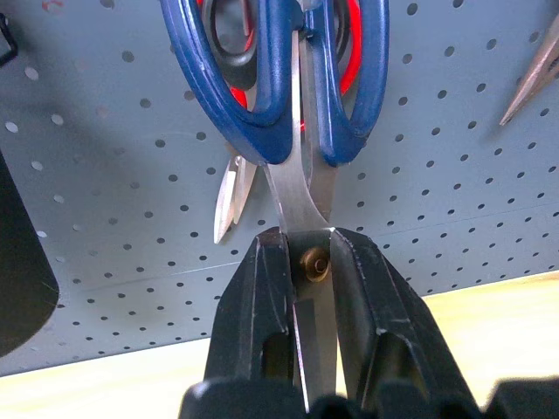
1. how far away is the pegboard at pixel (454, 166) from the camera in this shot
Around 23.8 cm.
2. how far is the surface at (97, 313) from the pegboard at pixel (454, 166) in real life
Around 30.7 cm.
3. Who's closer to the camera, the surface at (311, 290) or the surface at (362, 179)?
The surface at (311, 290).
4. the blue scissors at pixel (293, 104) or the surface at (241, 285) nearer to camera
The surface at (241, 285).
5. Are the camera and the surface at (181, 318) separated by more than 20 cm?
Yes.
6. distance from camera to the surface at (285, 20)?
Around 9.2 cm.
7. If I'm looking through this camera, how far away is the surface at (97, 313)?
Around 29.3 cm.
